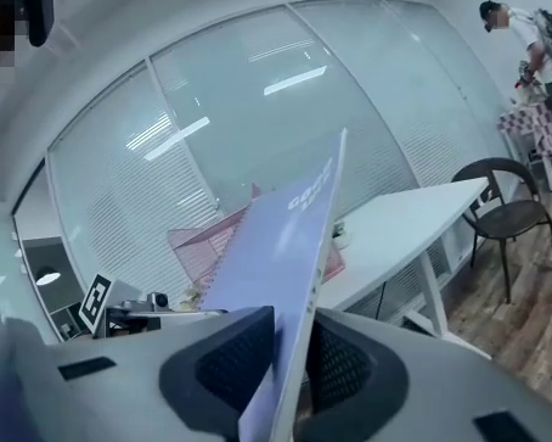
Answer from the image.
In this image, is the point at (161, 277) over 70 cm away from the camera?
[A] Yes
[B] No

A

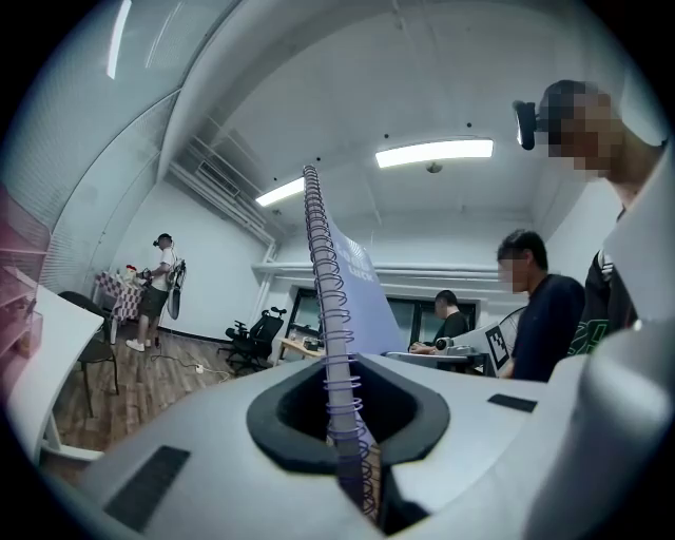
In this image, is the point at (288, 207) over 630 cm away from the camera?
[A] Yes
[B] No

B

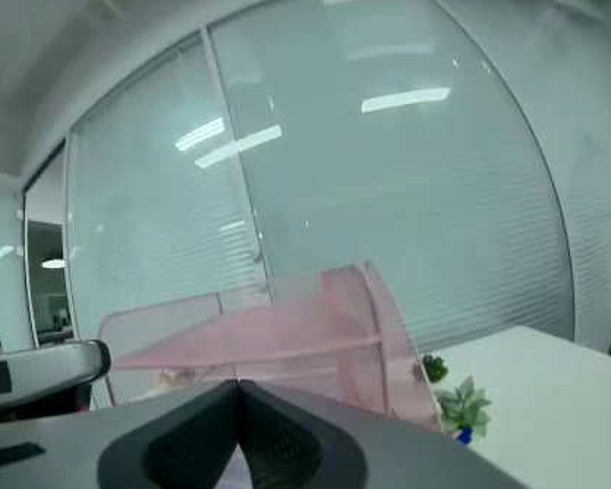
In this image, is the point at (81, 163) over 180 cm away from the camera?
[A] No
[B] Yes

A

